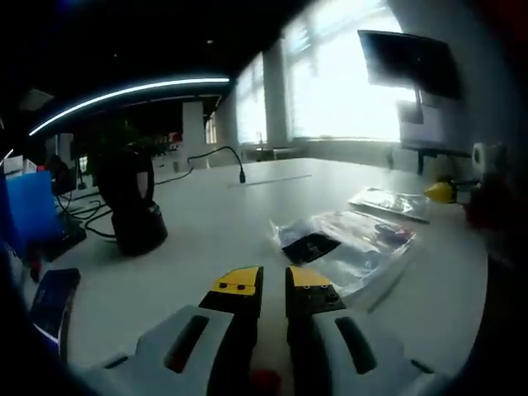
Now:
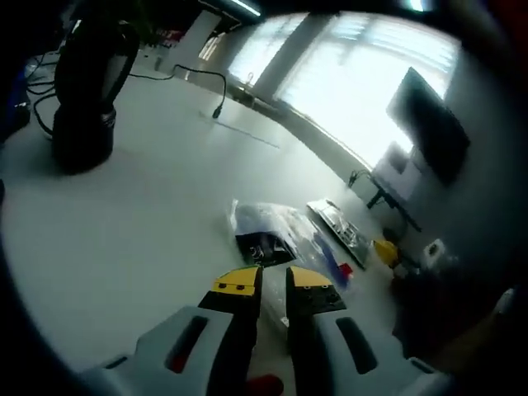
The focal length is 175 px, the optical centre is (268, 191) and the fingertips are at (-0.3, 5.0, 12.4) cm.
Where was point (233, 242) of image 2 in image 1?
[280, 254]
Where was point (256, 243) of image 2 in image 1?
[302, 248]
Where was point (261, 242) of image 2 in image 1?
[306, 244]
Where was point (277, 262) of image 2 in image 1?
[323, 253]
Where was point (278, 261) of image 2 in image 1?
[324, 252]
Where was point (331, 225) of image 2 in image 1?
[376, 205]
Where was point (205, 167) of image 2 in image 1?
[245, 216]
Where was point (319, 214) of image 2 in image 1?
[361, 202]
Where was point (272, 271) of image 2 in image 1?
[318, 261]
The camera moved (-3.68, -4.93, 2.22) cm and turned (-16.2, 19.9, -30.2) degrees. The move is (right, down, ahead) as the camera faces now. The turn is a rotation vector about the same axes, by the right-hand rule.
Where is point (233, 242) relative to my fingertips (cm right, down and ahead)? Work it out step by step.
Match in image 1: (280, 254)
Lens distortion: small
With the camera's turn undone = (280, 254) rotated by (16.2, -19.9, 30.2) degrees = (200, 187)
Parallax in y = 187 - 242 = -55 px
Pixels from centre = 187 - 191 = -4 px
Depth = (focal length × move down - pixels from centre × move ahead) / parallax = (175 × (-4.93) - (-4) × 2.22) / (-55) = (-862.75 - (-8.88)) / (-55) = -853.87 / (-55) = 15.5 cm
Right of the camera ≈ -3.3 cm
Down from the camera ≈ 4.7 cm
From the fingertips = (right, down, depth) - fingertips = (-3.3, 4.7, 15.5) - (-0.3, 5.0, 12.4) = (-3.0, -0.3, 3.1) cm
Between the fingers? no
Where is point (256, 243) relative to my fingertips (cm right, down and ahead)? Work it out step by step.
Match in image 1: (302, 248)
Lens distortion: small
With the camera's turn undone = (302, 248) rotated by (16.2, -19.9, 30.2) degrees = (223, 192)
Parallax in y = 192 - 243 = -51 px
Pixels from centre = 192 - 191 = 1 px
Depth = (focal length × move down - pixels from centre × move ahead) / parallax = (175 × (-4.93) - 1 × 2.22) / (-51) = (-862.75 - 2.22) / (-51) = -864.97 / (-51) = 17.0 cm
Right of the camera ≈ -1.3 cm
Down from the camera ≈ 5.2 cm
From the fingertips = (right, down, depth) - fingertips = (-1.3, 5.2, 17.0) - (-0.3, 5.0, 12.4) = (-1.0, 0.2, 4.6) cm
Between the fingers? no
